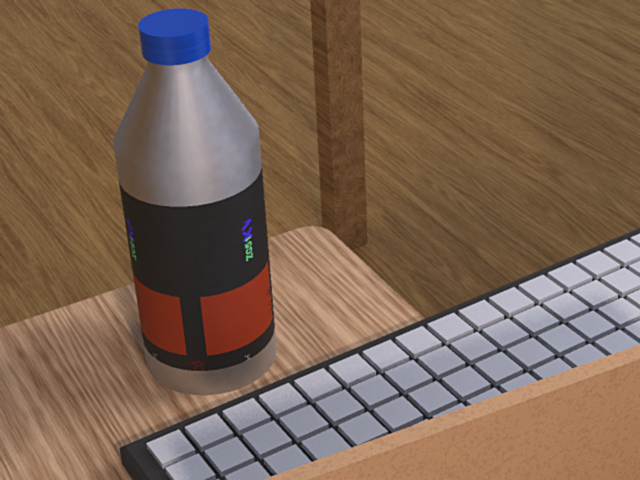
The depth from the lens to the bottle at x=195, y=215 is 0.57 meters.
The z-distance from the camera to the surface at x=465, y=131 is 2.48 meters.
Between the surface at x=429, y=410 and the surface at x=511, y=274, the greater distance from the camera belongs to the surface at x=511, y=274.
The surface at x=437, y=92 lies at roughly 2.62 meters from the camera.
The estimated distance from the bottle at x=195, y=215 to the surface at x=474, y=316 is 0.16 meters.
